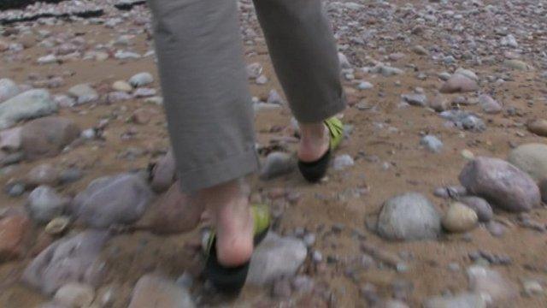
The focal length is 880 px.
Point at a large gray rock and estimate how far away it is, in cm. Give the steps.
Position in the image: (67, 263)
Edges: (26, 282), (108, 238)
Apparent span = √((108 − 26)² + (282 − 238)²) = 93 px
Actual span ≈ 22.8 cm
Depth = focal length × actual span ÷ apparent span = 880 × 22.8 ÷ 93 = 215.7 cm
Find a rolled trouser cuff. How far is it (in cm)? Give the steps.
Position in the image: (220, 171)
Edges: (180, 185), (257, 159)
Apparent span = √((257 − 180)² + (185 − 159)²) = 81 px
Actual span ≈ 17.2 cm
Depth = focal length × actual span ÷ apparent span = 880 × 17.2 ÷ 81 = 186.9 cm
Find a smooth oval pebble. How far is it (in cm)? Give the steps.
Position in the image: (460, 218)
Edges: (443, 219), (478, 217)
Apparent span = √((478 − 443)² + (219 − 217)²) = 35 px
Actual span ≈ 8.9 cm
Depth = focal length × actual span ÷ apparent span = 880 × 8.9 ÷ 35 = 223.8 cm
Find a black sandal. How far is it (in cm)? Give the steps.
Position in the image: (236, 273)
Edges: (214, 287), (267, 206)
Apparent span = √((267 − 214)² + (287 − 206)²) = 97 px
Actual span ≈ 21.9 cm
Depth = focal length × actual span ÷ apparent span = 880 × 21.9 ÷ 97 = 198.7 cm
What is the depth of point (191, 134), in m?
1.86
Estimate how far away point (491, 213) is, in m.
2.28
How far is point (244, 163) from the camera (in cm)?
188.6
